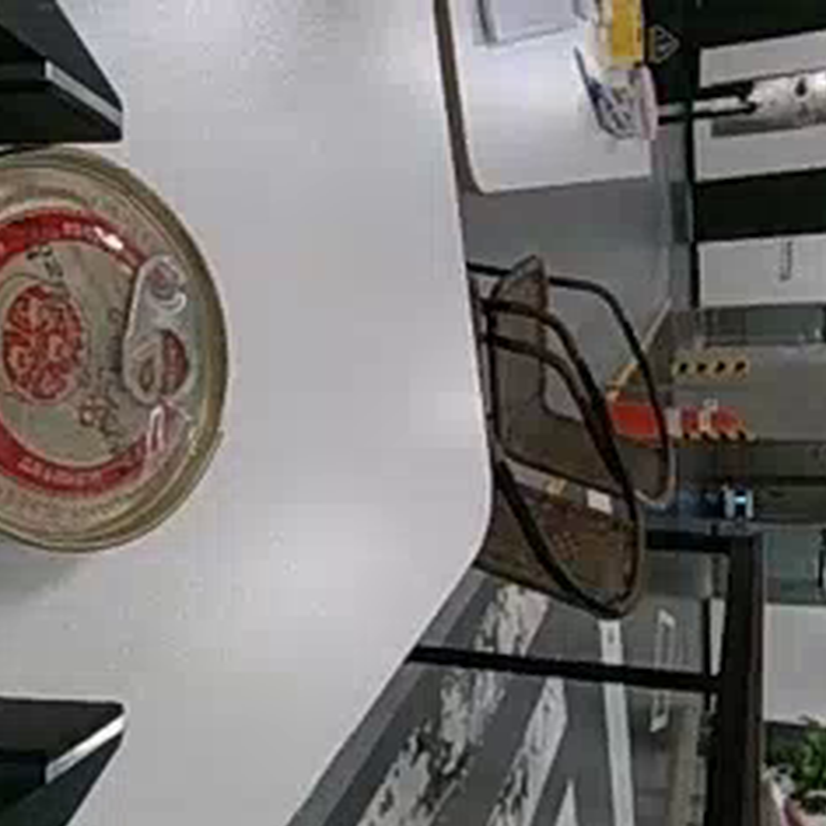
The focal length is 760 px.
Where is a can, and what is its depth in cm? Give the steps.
Pixel: (43, 348)
Opposite edges: (43, 148), (43, 547)
Span in the image = 547 - 148 = 399 px
True span: about 7.2 cm
Distance from the camera = focal length * true span / span in the image = 760 * 7.2 / 399 = 13.7 cm
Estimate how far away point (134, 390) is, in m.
0.15
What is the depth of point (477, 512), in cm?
42.7
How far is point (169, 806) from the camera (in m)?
0.20
